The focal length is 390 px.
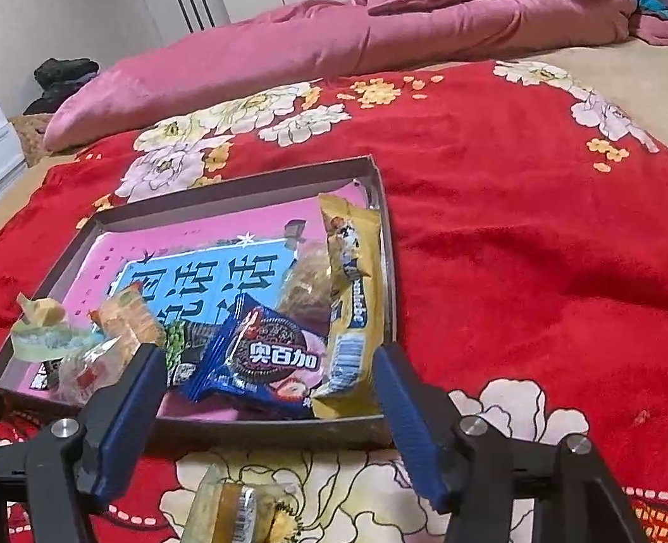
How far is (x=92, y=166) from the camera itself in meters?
0.52

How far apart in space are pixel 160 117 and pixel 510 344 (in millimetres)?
680

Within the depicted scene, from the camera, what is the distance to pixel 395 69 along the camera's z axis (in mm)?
615

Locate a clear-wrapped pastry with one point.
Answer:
(237,516)

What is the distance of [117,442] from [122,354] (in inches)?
6.54

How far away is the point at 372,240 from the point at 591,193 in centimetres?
19.7

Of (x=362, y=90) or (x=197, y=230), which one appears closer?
(x=197, y=230)

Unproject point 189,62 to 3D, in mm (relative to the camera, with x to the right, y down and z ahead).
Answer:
(-269, -406, 635)

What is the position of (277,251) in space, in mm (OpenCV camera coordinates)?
(-44, -15, 298)

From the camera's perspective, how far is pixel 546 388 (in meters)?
0.17

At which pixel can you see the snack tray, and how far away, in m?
(276,428), 0.166 m

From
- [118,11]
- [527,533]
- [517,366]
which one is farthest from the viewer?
[118,11]

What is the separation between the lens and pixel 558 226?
9.34 inches

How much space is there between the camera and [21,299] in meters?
0.24

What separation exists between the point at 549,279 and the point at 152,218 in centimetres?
35.7

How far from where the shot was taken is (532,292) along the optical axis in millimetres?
223

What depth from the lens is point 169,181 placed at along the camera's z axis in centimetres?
43.3

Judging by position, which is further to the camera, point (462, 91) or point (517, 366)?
point (462, 91)

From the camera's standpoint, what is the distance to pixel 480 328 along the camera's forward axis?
0.695 ft
